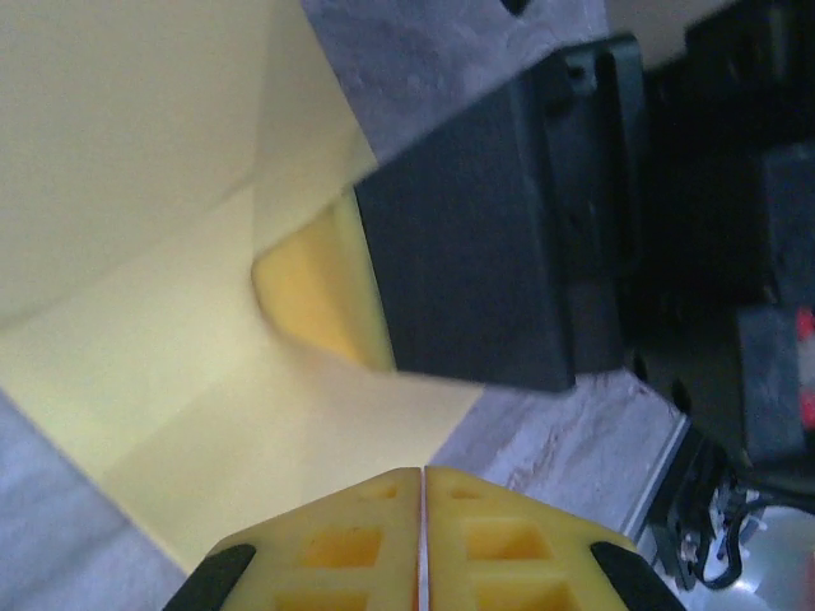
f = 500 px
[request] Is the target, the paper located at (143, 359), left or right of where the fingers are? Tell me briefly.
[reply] To center on the paper located at (143, 359), the arm must translate left.
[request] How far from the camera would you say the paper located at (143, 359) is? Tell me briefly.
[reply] From where the picture was taken, the paper located at (143, 359) is about 10.2 cm away.
